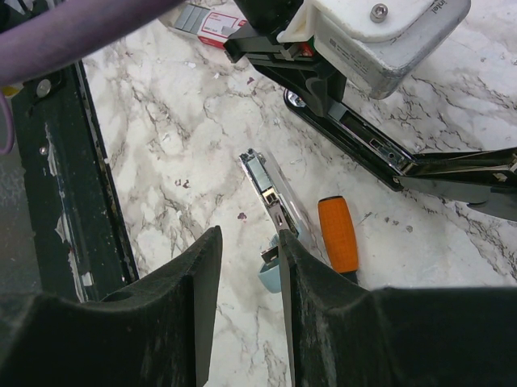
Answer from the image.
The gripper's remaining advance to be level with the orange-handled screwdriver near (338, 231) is 65mm.
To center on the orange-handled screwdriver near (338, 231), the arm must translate right.
